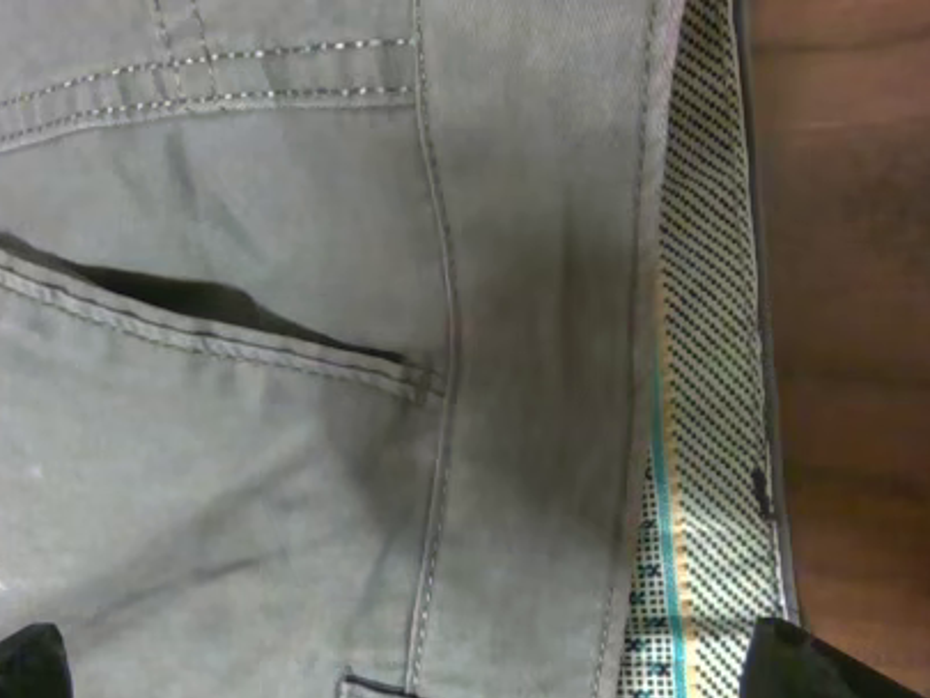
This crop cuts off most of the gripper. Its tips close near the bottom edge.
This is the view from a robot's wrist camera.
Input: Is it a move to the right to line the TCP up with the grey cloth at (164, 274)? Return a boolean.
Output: false
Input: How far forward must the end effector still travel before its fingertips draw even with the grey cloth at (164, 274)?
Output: Approximately 11.7 centimeters.
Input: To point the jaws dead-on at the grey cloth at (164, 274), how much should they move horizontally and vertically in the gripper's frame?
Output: 6.1 centimeters left, then 2.3 centimeters up.
